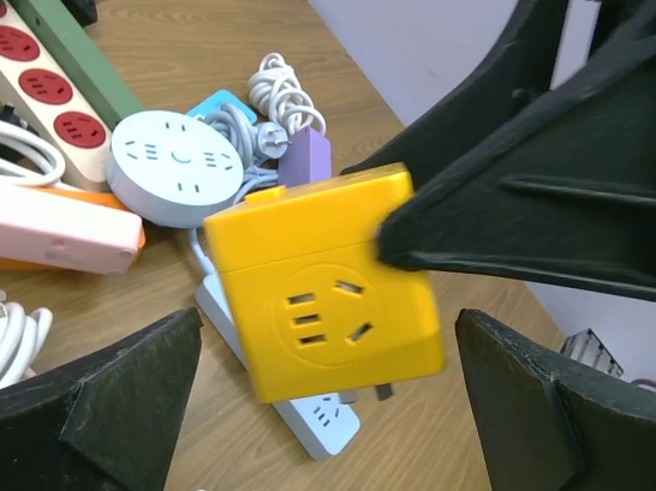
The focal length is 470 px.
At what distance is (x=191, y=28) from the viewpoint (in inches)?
23.02

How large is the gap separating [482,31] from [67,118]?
1.903 feet

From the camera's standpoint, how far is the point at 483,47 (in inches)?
27.63

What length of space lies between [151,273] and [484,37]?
59.0 centimetres

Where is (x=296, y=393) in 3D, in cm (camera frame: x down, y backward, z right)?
(4.3, -13.6, -0.9)

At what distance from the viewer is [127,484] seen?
100mm

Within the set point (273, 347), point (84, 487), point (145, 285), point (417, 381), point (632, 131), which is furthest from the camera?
point (417, 381)

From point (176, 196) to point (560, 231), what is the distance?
0.284 m

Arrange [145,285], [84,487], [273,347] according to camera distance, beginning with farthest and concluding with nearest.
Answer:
[145,285] > [273,347] > [84,487]

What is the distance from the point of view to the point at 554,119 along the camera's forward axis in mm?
111

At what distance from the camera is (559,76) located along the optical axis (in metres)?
0.652

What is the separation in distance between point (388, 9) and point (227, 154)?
1.704ft

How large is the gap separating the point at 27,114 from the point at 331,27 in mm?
599

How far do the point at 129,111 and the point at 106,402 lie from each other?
14.00 inches

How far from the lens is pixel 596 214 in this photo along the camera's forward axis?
0.118 meters

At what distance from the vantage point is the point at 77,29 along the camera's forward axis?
413mm

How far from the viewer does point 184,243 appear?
1.357 feet

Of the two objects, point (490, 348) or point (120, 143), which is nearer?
point (490, 348)

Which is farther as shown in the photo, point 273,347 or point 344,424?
point 344,424

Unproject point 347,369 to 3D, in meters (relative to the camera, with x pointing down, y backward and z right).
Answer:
(0.035, -0.133, 0.006)

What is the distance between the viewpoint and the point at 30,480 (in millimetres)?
71

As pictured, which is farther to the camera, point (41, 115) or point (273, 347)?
point (41, 115)

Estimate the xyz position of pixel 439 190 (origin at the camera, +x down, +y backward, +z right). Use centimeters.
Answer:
(-1.3, -11.5, 2.7)
